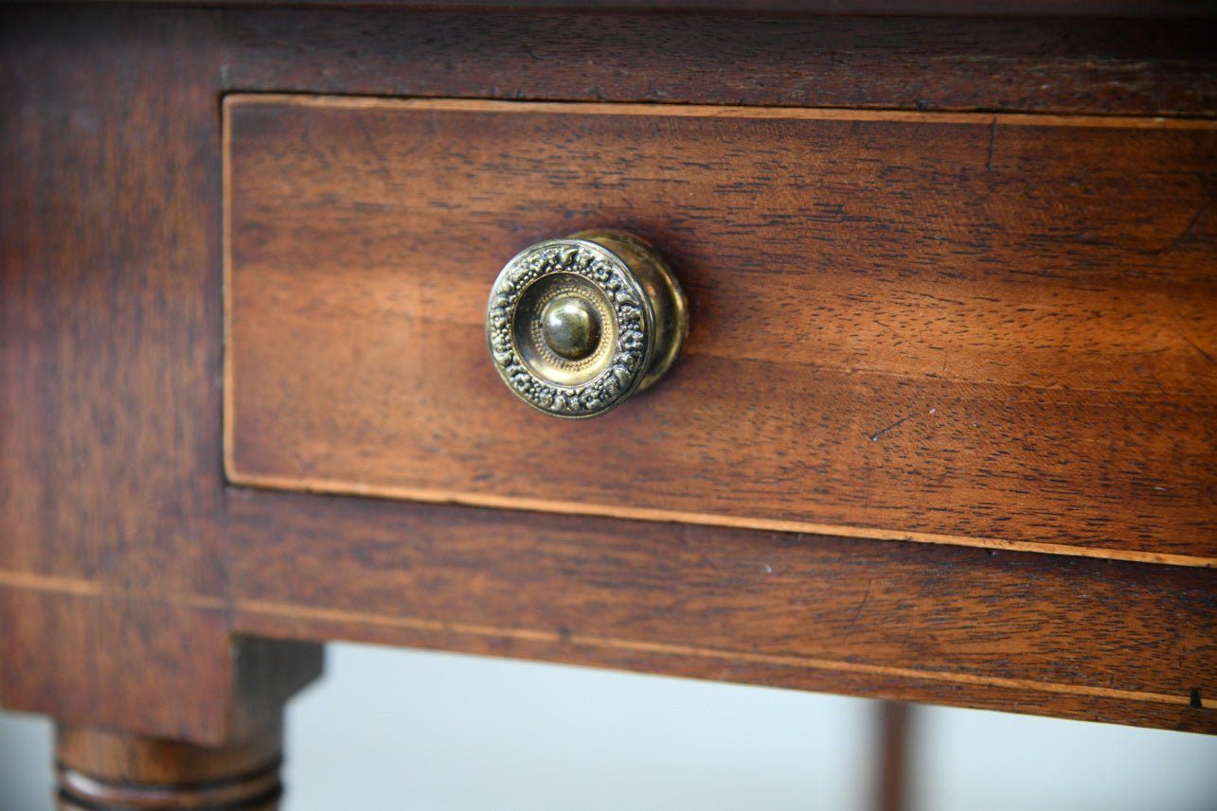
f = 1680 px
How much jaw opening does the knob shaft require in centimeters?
3.1 cm
